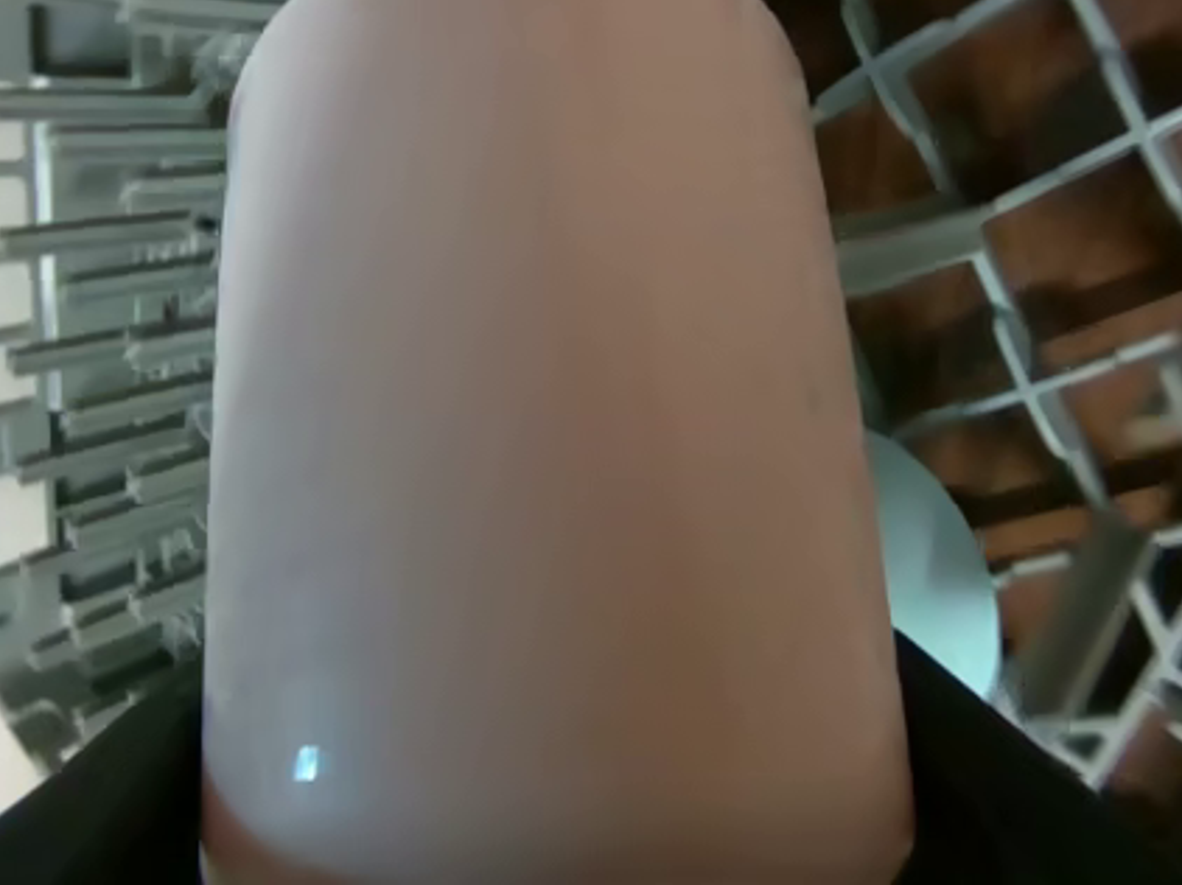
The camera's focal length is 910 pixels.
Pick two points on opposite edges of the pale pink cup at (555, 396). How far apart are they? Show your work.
Actual size ≈ 5.8 cm
Endpoints: (217, 396), (855, 396)
Size in the image = 855 − 217 = 638 px
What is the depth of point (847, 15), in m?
0.192
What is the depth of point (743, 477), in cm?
7.1
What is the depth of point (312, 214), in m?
0.079
